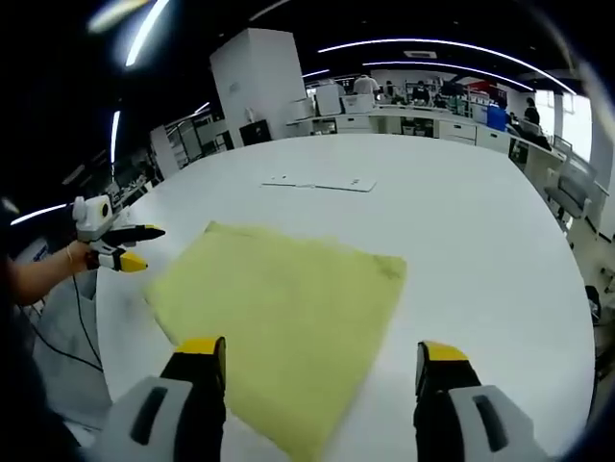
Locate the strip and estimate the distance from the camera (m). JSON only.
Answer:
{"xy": [322, 184], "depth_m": 0.428}

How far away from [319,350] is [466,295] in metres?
0.160

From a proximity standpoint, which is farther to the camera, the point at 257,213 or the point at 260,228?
the point at 257,213

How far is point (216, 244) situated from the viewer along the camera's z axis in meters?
0.320

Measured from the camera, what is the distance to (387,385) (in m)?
0.127

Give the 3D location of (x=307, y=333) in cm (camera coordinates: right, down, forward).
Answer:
(-0.9, 7.9, 17.5)

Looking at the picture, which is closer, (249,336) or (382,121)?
(249,336)

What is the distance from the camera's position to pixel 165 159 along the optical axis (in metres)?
4.382

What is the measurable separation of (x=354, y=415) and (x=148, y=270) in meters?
0.438

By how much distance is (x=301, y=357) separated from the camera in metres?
0.160

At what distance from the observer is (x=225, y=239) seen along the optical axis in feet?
1.077

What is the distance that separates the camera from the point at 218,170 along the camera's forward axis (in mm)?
834

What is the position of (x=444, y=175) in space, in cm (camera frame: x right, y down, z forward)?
(29.5, -16.8, 38.4)

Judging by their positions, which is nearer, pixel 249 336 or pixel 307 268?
pixel 249 336

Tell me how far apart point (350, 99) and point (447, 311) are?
2358 millimetres

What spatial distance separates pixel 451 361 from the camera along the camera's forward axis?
6.8 cm

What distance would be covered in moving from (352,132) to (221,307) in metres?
2.311

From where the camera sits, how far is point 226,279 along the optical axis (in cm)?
25.1
